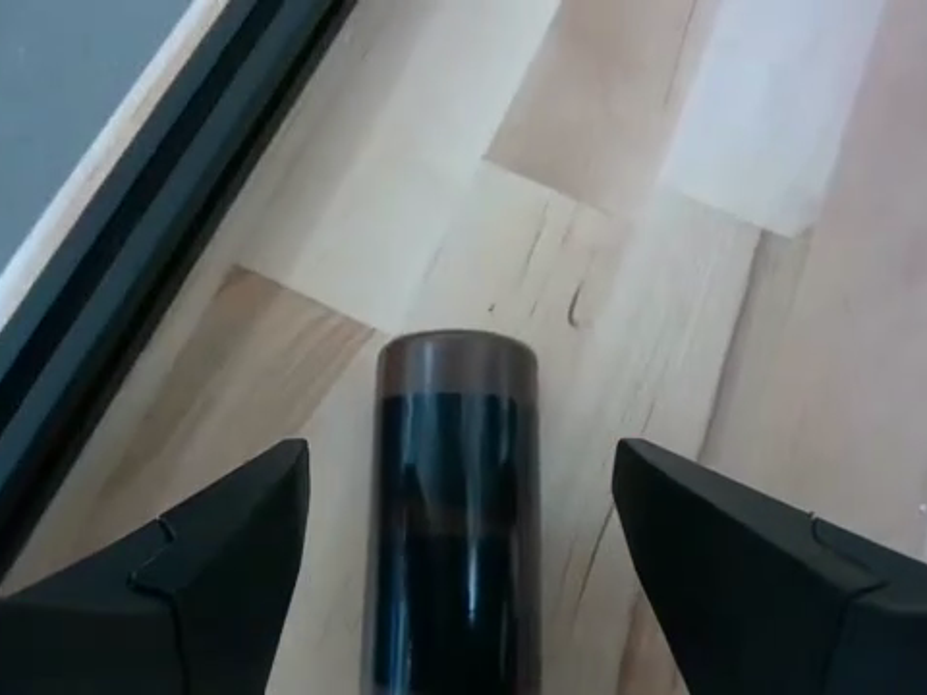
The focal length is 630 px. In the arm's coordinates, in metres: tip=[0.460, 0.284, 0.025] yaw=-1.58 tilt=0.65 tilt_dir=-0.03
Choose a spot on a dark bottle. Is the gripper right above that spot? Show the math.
Dark bottle: at (452, 626)
Going straight down, the gripper lands at: (465, 464)
Offset right in the picture ≈ -0.003 m
Offset up in the picture ≈ -0.027 m
Picture right, in the arm's axes = (cos(yaw), sin(yaw)) = (cos(-1.58), sin(-1.58)) = (-0.009, -1.000)
Picture up, in the arm's axes = (-sin(yaw), cos(yaw)) = (1.000, -0.009)
Move = offset right × picture right + offset up × picture up = -0.003 × (-0.009, -1.000) + (-0.027) × (1.000, -0.009) = (-0.027, 0.003) m
Target = tip + move = (0.460, 0.284) + (-0.027, 0.003) = (0.433, 0.287) m
Length of the move = √((-0.027)² + 0.003²) = 0.027 m
Lined up (within 0.02 m)? 0.027 ≥ 0.02, so no
